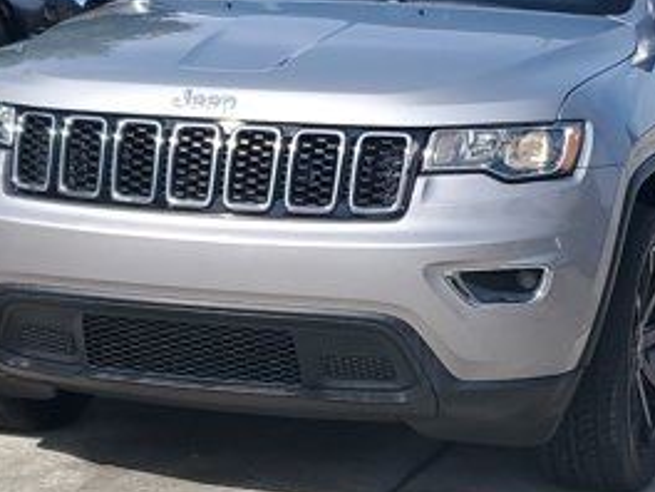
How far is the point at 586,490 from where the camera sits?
547 centimetres

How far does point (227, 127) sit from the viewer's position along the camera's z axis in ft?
16.2

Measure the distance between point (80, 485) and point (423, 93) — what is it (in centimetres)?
150

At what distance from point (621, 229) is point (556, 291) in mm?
382

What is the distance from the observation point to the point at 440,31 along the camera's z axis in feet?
18.1

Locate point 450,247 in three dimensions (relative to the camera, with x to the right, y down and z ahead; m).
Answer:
(0.29, 0.00, 4.78)

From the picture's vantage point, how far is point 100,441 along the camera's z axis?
5.97m

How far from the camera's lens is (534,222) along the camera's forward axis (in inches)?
191

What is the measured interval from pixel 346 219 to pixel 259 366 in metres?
0.44

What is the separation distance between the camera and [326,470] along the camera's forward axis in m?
5.68

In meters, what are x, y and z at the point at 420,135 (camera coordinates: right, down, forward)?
(0.22, -0.26, 4.85)

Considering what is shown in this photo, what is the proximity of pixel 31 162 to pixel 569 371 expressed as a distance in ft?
4.80

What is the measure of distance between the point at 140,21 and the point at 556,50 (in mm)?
1262

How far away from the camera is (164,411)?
246 inches

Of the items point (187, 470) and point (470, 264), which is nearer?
point (470, 264)

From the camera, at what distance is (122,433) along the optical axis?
603 cm

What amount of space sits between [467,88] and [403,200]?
337 millimetres

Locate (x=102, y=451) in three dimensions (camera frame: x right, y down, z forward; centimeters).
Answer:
(-65, 59, 587)

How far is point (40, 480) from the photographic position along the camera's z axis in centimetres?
558
